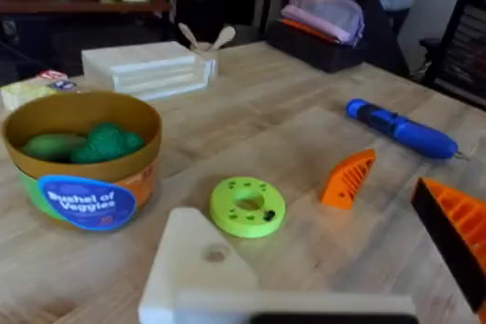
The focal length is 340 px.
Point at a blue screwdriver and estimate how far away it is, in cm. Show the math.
Position in the image: (425, 139)
Endpoints: (346, 108), (467, 157)
Apparent size = √((467 − 346)² + (157 − 108)²) = 131 px
True size ≈ 23.4 cm
Depth = focal length × true size / apparent size = 340 × 23.4 / 131 = 60.7 cm
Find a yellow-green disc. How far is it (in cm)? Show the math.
Position in the image: (246, 200)
Endpoints: (210, 207), (285, 207)
Apparent size = 285 − 210 = 75 px
True size ≈ 8.6 cm
Depth = focal length × true size / apparent size = 340 × 8.6 / 75 = 39.0 cm
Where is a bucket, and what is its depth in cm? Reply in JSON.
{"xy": [90, 196], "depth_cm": 30.1}
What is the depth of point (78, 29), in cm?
299.2
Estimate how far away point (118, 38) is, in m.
2.990
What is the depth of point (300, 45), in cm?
87.1
